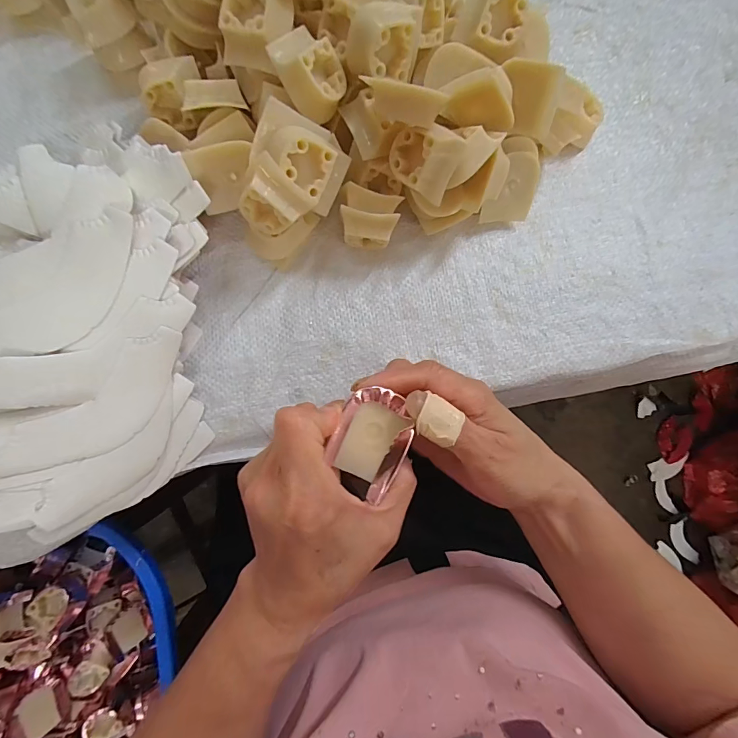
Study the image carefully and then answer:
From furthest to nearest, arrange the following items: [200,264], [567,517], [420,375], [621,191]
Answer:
1. [621,191]
2. [200,264]
3. [567,517]
4. [420,375]

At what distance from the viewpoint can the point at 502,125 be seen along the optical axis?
249 millimetres

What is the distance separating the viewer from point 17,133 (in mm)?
282

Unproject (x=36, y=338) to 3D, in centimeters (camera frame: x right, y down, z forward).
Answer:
(-18.4, -1.7, 21.5)

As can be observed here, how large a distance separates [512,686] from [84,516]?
0.861 ft

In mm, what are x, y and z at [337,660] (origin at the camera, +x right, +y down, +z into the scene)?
(-19, 181, 241)

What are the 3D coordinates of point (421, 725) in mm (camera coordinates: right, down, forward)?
(27, 185, 202)

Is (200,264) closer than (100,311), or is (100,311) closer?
(100,311)

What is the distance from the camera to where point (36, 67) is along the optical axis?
291 millimetres

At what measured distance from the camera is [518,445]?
0.20m

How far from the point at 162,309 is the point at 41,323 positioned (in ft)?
0.20

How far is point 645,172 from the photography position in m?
0.32

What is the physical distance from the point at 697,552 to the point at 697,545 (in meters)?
0.02

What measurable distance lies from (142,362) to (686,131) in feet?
1.49

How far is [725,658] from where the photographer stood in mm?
222

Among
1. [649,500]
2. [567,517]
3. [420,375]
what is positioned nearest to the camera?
[420,375]

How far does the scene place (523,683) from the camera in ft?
0.67

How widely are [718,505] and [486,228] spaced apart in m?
1.11

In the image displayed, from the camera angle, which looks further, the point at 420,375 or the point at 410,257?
the point at 410,257

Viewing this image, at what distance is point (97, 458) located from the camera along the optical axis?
23.4 centimetres

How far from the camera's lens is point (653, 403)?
3.312 feet

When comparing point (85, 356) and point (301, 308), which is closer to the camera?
point (85, 356)

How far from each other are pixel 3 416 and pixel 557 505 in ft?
1.04
